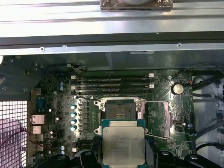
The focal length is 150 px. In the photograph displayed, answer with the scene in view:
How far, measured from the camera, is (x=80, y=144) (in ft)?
0.922

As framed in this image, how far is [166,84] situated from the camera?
0.957 ft

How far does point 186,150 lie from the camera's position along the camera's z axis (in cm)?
28.0

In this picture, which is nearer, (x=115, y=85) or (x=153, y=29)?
(x=115, y=85)

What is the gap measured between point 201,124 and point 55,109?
0.971ft

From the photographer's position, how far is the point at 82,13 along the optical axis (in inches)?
13.23

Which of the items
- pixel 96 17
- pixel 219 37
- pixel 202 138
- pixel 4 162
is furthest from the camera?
pixel 96 17

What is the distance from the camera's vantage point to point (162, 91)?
29.1 centimetres

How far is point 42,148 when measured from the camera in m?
0.274

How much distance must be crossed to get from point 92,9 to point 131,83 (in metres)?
0.191

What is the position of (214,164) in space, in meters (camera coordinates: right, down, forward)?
(0.067, 0.053, 0.095)

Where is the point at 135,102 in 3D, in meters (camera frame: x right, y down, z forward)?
(0.046, 0.035, 0.286)

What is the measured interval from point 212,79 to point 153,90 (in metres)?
0.125

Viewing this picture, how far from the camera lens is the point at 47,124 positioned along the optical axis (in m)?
0.287

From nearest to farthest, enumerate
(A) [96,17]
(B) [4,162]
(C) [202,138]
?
(B) [4,162] < (C) [202,138] < (A) [96,17]

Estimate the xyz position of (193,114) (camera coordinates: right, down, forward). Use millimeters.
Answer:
(159, 58, 284)

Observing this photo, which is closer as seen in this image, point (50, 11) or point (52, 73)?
point (52, 73)

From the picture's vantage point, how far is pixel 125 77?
0.294m

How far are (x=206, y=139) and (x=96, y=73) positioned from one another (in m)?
0.258

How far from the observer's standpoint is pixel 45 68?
25.5cm

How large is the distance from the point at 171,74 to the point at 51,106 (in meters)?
0.246

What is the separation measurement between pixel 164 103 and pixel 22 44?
251 mm

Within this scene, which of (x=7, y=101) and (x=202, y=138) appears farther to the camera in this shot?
(x=202, y=138)
